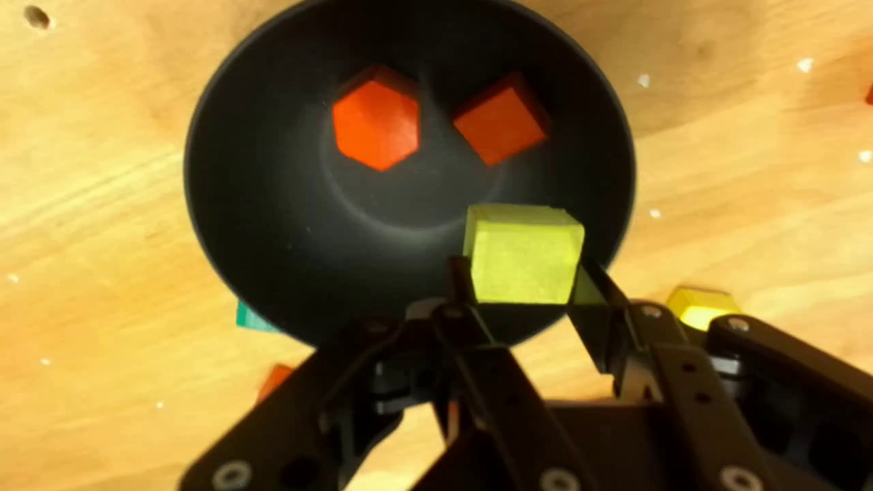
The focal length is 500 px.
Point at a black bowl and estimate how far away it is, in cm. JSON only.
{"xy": [259, 184], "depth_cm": 23.0}
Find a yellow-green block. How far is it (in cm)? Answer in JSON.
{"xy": [526, 263], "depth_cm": 15.6}
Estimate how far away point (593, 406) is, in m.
0.10
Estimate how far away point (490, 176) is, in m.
0.26
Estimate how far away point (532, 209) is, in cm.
17.0
